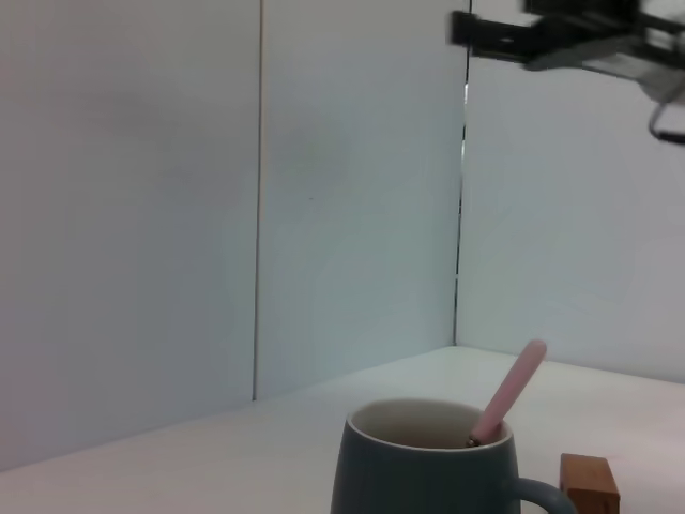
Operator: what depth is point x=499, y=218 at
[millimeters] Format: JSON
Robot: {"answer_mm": 948}
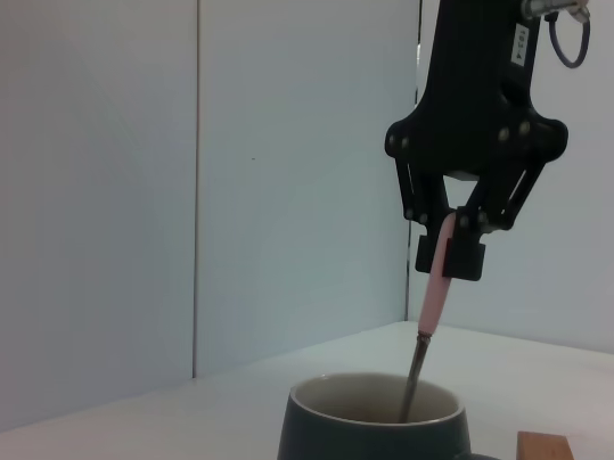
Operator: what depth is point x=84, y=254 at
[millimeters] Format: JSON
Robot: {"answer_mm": 545}
